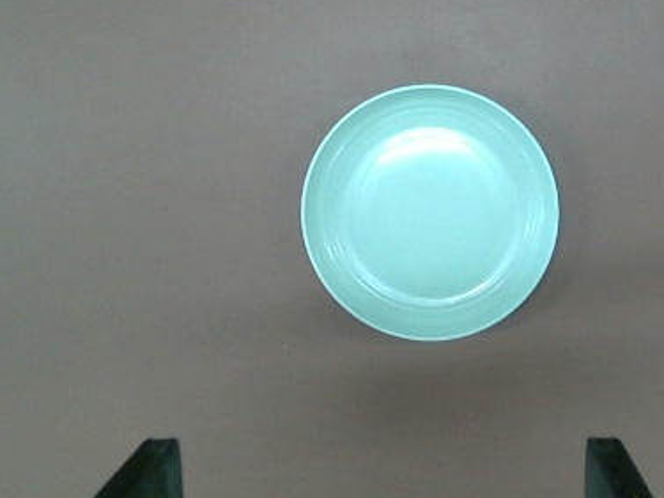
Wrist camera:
The point at (578,202) has a depth from the camera of 52.5 centimetres.
The image puts the point at (259,479) at a depth of 60.3 centimetres.
The point at (140,355) sits 60.6 centimetres from the camera.
